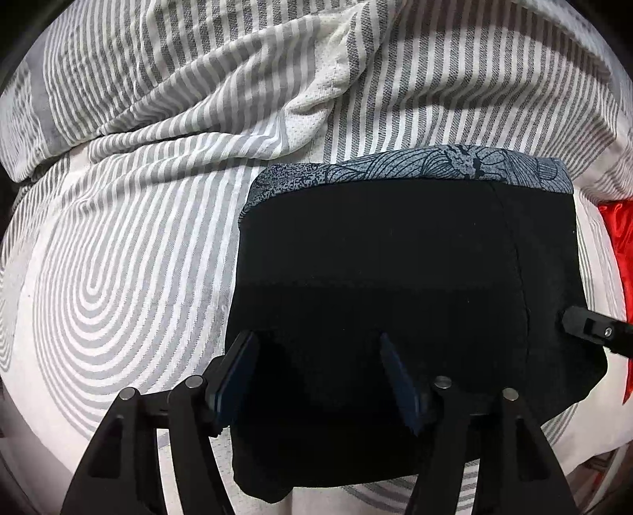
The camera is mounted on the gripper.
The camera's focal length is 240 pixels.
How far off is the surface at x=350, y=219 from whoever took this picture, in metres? It's roughly 0.125 m from the lens.
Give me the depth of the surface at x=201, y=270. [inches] Maybe 6.8 in.
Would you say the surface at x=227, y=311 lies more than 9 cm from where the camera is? Yes.
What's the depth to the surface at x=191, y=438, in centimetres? Depth: 4.7 cm.
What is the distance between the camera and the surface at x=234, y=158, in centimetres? Around 19.7 cm.
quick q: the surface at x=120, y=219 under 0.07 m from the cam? No.
